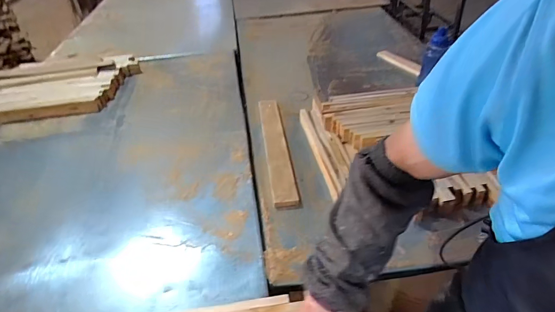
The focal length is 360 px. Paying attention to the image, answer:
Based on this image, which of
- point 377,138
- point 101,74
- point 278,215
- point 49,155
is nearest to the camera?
point 278,215

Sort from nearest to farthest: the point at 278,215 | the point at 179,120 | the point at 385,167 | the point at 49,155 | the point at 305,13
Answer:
the point at 385,167
the point at 278,215
the point at 49,155
the point at 179,120
the point at 305,13

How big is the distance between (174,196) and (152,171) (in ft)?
0.439

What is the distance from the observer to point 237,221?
90.4 centimetres

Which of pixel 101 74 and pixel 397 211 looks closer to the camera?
pixel 397 211

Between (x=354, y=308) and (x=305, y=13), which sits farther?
(x=305, y=13)

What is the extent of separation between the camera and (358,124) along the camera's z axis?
1.104 metres

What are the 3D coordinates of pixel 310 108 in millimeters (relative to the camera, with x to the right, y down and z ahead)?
(118, -168, 1278)

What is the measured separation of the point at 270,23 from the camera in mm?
2058

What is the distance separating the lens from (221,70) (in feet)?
5.195

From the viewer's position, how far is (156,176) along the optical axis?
1055 millimetres

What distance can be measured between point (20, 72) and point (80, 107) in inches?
15.93

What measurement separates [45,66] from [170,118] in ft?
2.299

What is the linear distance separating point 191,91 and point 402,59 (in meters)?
0.944

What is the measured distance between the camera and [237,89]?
1484 mm

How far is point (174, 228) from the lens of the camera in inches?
35.89

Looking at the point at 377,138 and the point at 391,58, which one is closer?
the point at 377,138

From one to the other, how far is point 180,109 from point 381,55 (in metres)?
0.980

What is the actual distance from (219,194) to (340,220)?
58.4 cm

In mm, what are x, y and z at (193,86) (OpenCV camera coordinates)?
(-350, -290, 1499)

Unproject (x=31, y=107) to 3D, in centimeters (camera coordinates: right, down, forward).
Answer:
(-93.3, -18.5, 136.0)

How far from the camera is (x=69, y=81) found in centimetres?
146.7

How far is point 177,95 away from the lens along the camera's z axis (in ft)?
4.773
